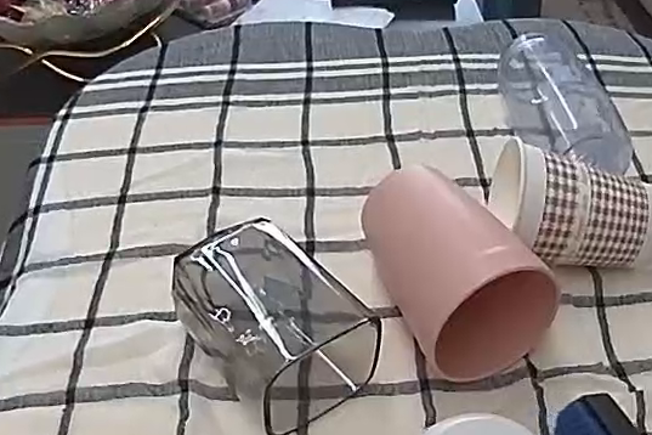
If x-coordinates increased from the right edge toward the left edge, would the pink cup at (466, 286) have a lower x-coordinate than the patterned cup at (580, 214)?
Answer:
no
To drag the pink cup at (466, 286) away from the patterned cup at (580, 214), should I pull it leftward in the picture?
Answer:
yes
